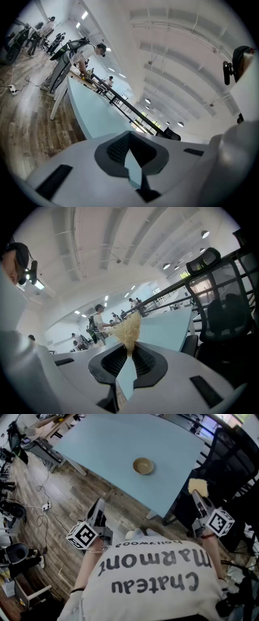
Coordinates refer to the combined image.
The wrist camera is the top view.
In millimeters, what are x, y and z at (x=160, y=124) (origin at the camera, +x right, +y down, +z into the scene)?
(3352, 2362, 5877)

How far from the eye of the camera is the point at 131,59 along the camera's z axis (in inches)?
113.47

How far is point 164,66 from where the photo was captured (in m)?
2.78

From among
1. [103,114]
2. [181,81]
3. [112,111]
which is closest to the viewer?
[103,114]

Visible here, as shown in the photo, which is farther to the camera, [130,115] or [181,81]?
[130,115]

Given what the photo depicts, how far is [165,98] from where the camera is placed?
15.650ft

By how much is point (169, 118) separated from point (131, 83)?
208.39 inches

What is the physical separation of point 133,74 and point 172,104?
3.92m

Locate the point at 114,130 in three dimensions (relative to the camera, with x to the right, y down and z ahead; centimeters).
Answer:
(-12.2, 22.4, 45.2)

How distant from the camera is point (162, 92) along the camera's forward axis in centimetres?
439.0

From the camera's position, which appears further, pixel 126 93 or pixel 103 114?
pixel 126 93

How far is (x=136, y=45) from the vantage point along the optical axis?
2.31 m

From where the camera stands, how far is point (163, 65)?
2676 millimetres

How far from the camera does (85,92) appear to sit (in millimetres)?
634

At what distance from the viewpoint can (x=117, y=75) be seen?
228.34 inches

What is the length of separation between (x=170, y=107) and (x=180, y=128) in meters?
2.53

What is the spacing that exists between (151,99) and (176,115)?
9.564 ft
